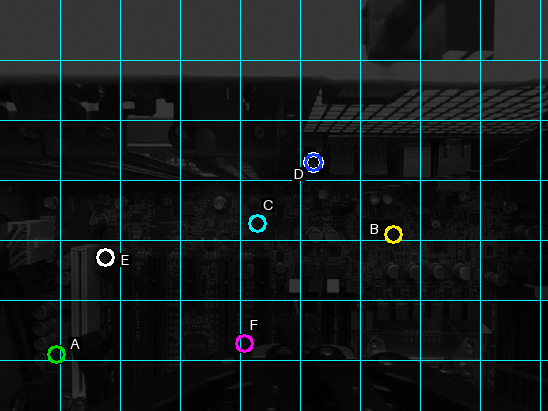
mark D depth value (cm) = 18.9
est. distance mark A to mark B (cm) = 21.6
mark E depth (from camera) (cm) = 19.2
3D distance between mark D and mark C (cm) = 4.8
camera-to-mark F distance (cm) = 20.2
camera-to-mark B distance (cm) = 20.0
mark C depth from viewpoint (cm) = 20.0
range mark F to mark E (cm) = 9.6
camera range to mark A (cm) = 20.2
